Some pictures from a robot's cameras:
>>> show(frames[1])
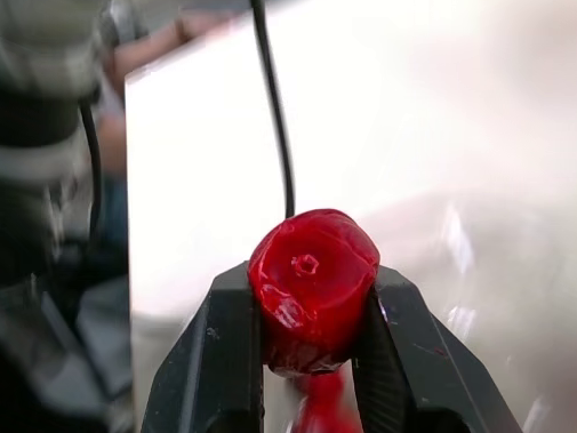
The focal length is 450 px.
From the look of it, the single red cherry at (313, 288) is 74 millimetres from the camera.
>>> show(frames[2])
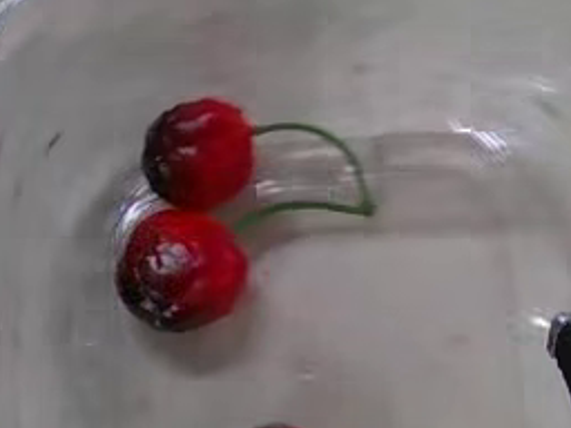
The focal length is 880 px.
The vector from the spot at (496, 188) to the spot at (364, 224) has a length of 36 millimetres.
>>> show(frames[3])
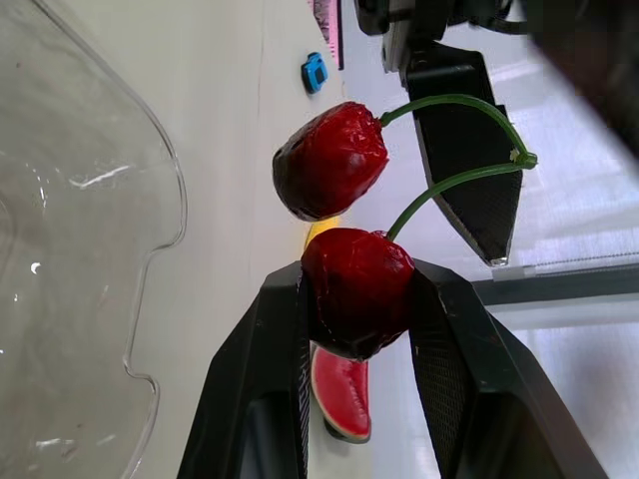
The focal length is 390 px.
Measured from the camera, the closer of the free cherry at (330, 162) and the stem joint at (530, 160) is the free cherry.
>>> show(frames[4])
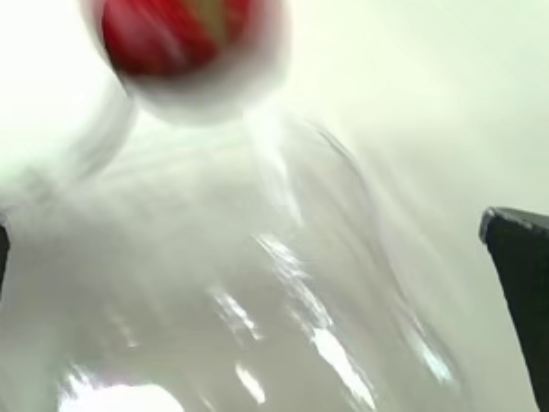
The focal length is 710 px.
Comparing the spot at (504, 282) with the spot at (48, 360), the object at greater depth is the spot at (48, 360).
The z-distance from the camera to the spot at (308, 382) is 286 millimetres.
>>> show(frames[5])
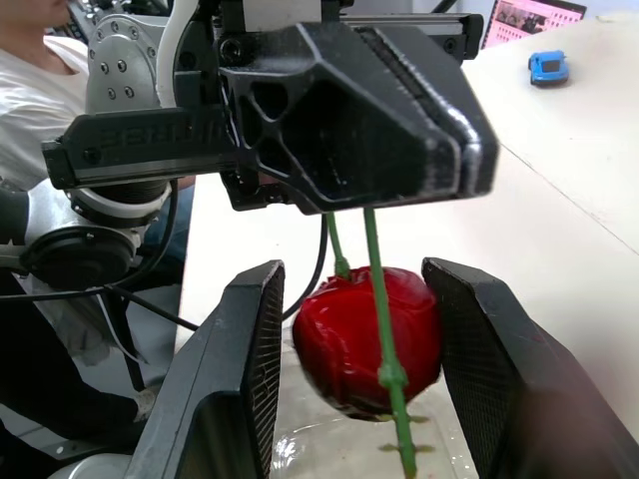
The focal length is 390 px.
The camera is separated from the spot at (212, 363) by 61 millimetres.
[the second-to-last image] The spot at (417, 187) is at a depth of 337 millimetres.
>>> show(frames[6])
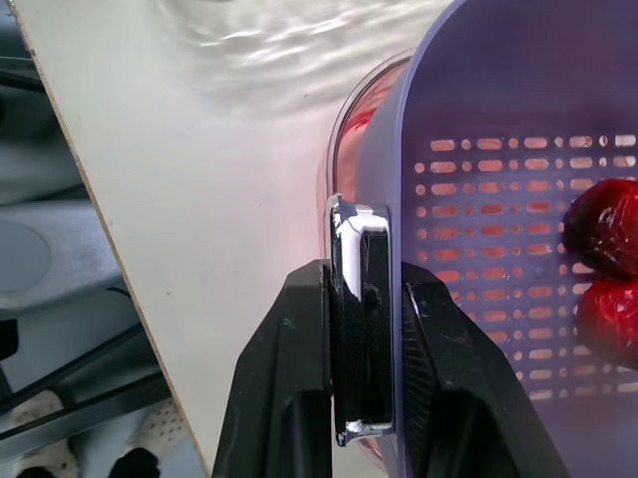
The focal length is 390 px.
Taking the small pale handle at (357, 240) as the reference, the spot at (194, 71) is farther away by 114 millimetres.
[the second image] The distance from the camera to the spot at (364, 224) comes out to 240 millimetres.
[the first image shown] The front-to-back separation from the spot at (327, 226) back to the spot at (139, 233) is 295 millimetres.
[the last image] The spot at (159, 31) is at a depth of 182 millimetres.
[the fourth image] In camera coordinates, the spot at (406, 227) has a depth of 322 millimetres.
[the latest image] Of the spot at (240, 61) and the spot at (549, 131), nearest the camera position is the spot at (549, 131).
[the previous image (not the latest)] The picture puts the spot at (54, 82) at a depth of 810 millimetres.
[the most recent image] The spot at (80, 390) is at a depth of 841 millimetres.
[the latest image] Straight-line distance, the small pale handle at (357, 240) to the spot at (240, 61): 152 millimetres.
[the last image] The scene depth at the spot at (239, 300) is 196 millimetres.
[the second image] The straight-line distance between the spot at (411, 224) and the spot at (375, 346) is 35 millimetres.
